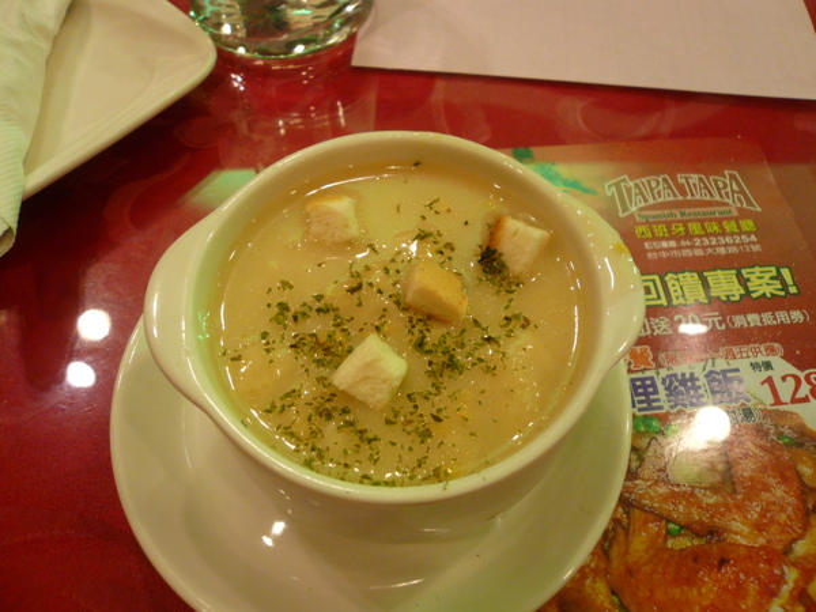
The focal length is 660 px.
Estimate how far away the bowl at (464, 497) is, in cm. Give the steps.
Edges: (247, 181), (536, 486)
Actual span ~ 12.2 cm
Span in the image = sqrt((536 - 247)**2 + (486 - 181)**2) = 420 px
Depth = focal length * actual span / span in the image = 660 * 12.2 / 420 = 19.2 cm
